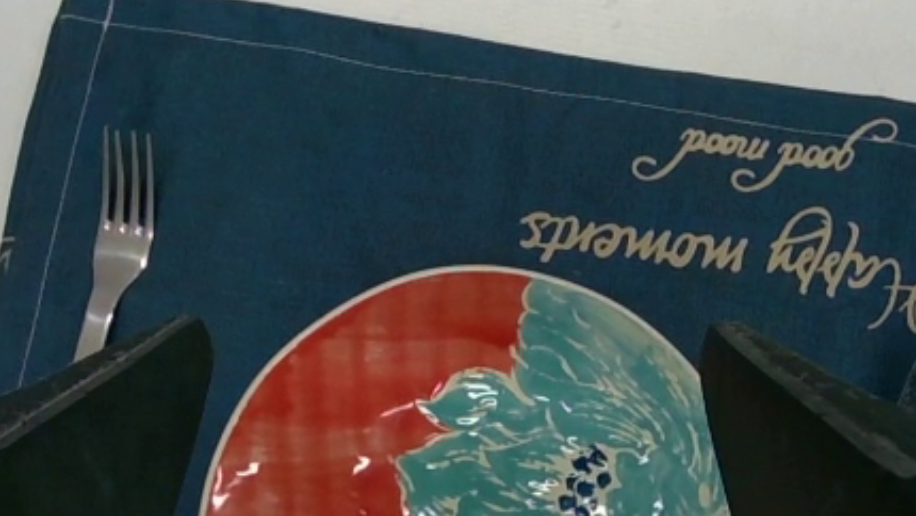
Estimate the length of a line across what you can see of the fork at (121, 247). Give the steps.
Physical size ≈ 2.2 cm
Endpoints: (97, 244), (148, 251)
Size in the image = √((148 − 97)² + (251 − 244)²) = 51 px
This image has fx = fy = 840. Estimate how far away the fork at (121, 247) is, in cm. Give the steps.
Distance from the camera = focal length × physical size ÷ size in the image = 840 × 2.2 ÷ 51 = 36.2 cm
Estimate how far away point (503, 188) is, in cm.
35.9
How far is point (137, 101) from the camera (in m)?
0.37
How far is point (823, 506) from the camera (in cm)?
9.7
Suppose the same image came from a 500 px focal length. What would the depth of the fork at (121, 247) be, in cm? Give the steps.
Distance from the camera = focal length × physical size ÷ size in the image = 500 × 2.2 ÷ 51 = 21.6 cm
